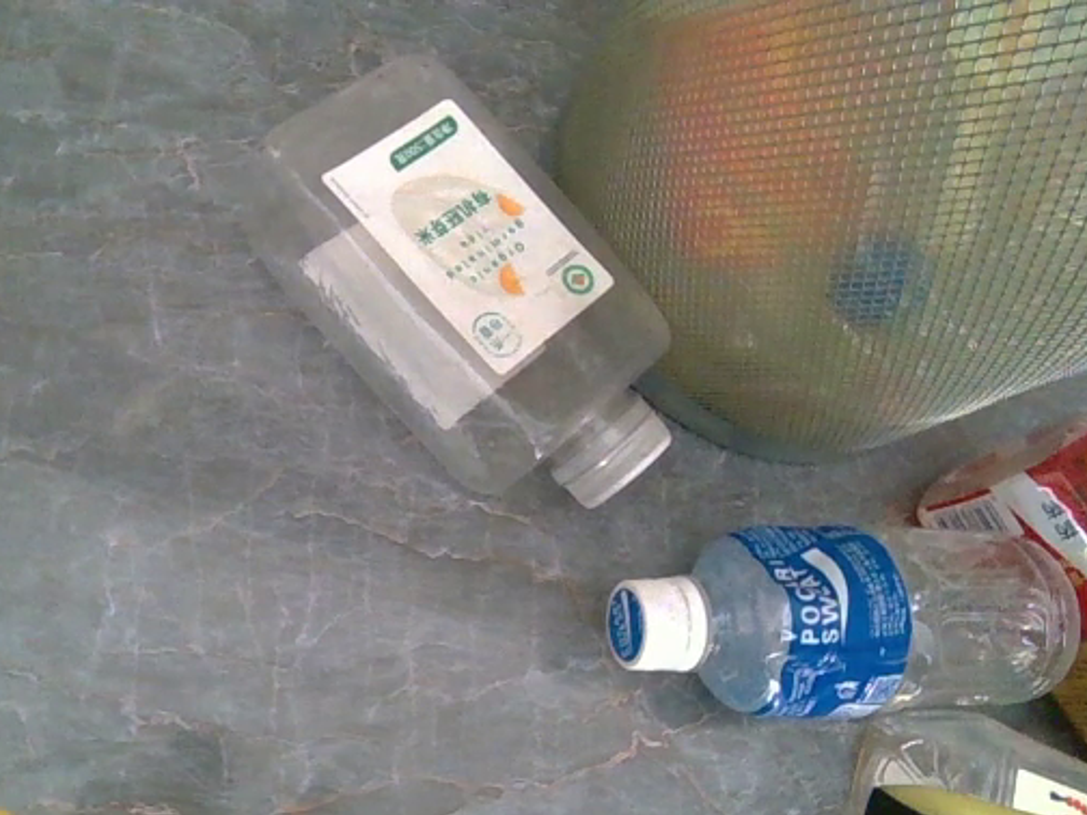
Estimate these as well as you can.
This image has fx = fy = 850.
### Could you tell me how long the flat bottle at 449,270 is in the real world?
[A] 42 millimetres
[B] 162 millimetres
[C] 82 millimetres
B

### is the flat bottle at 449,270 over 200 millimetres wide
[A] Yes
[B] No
B

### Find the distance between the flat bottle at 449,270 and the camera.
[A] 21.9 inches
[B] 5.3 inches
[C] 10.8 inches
C

